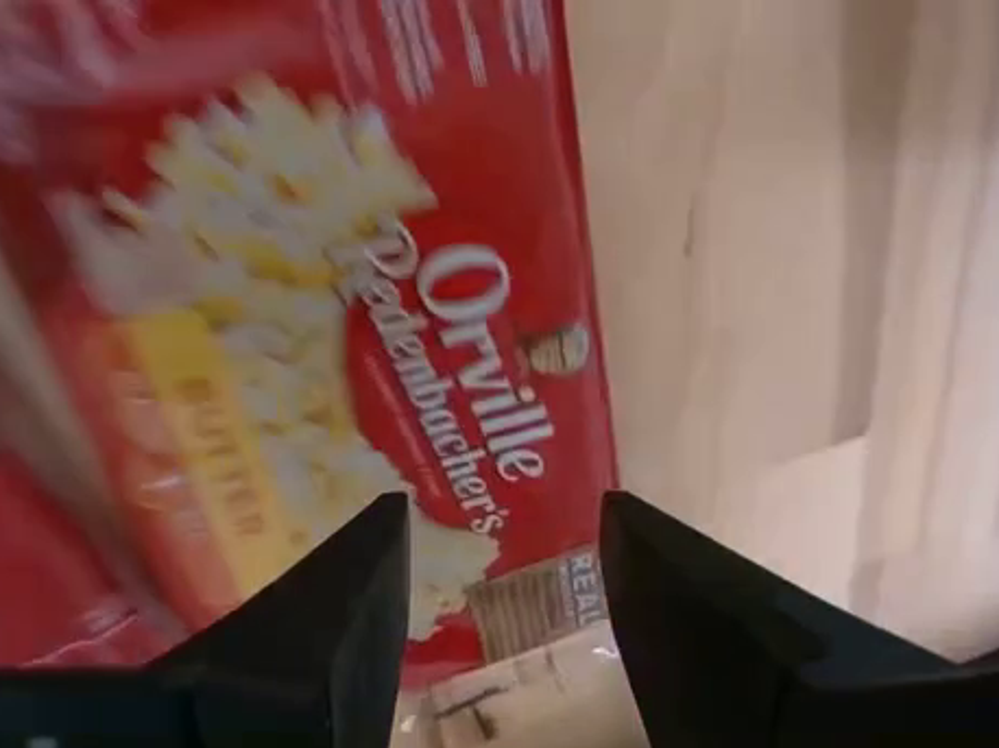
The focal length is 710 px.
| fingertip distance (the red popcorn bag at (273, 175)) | 7 cm |
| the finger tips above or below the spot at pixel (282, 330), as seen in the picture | below |
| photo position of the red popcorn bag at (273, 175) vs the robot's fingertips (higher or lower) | higher |
